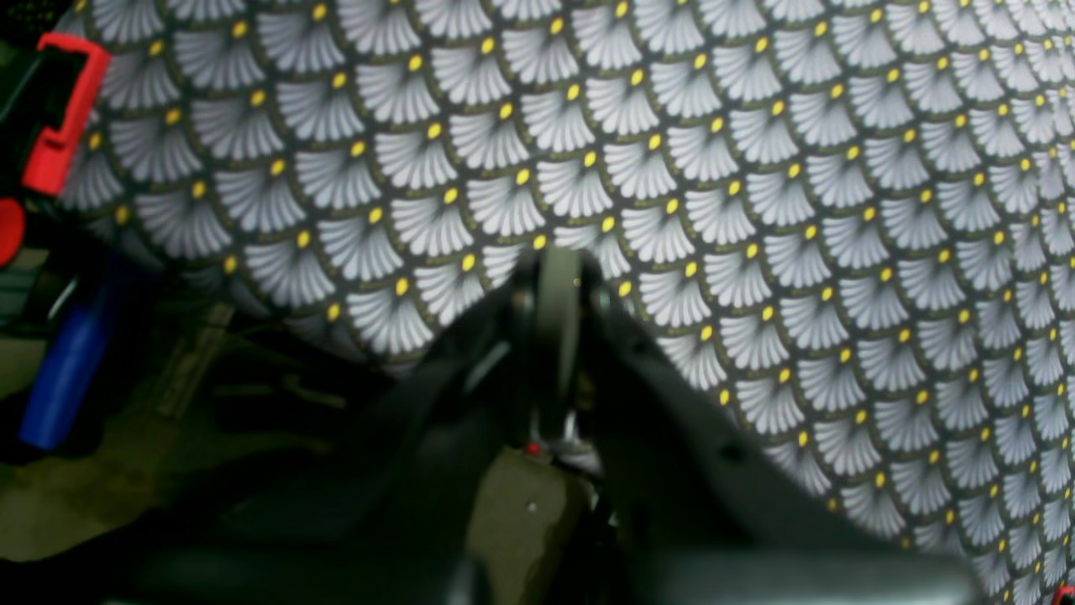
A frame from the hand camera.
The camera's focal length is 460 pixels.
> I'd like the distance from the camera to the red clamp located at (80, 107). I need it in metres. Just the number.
0.16
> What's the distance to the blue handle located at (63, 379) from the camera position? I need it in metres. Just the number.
0.18
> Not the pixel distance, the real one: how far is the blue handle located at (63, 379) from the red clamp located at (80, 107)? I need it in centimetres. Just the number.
10
